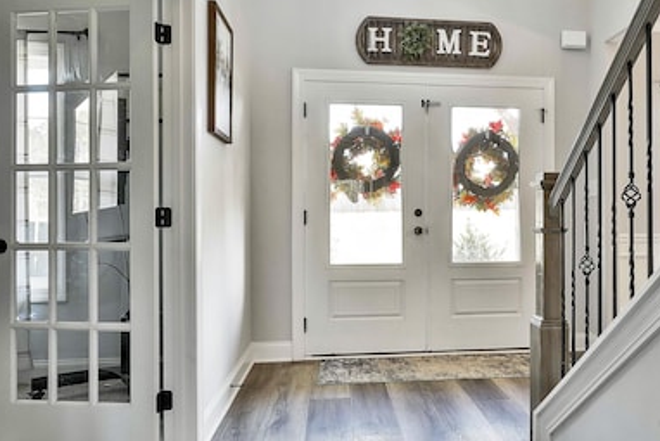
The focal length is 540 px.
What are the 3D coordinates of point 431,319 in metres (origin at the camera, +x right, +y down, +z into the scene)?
(0.75, 0.72, 3.84)

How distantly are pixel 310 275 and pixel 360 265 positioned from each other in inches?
14.2

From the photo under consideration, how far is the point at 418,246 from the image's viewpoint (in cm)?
383

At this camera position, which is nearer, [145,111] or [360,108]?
[145,111]

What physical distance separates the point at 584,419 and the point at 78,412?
1.99 metres

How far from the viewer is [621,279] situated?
3.71 meters

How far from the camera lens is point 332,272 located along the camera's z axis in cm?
384

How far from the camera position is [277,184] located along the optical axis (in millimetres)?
3863

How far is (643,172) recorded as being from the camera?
11.8 feet

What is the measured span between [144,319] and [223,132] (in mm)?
1026

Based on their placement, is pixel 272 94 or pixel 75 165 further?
pixel 272 94

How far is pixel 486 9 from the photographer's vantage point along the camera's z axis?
386cm

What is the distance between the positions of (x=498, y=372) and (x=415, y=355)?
0.65 metres

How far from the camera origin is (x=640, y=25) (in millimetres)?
1408

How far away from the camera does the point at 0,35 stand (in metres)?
2.44

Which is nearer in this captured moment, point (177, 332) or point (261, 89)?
point (177, 332)

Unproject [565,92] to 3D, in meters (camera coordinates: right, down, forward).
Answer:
(1.79, -0.97, 3.86)

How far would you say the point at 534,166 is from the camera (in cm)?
381

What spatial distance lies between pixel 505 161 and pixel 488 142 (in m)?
0.19

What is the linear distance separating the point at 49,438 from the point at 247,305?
4.90 feet

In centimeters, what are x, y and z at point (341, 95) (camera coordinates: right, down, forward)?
(10, -88, 383)
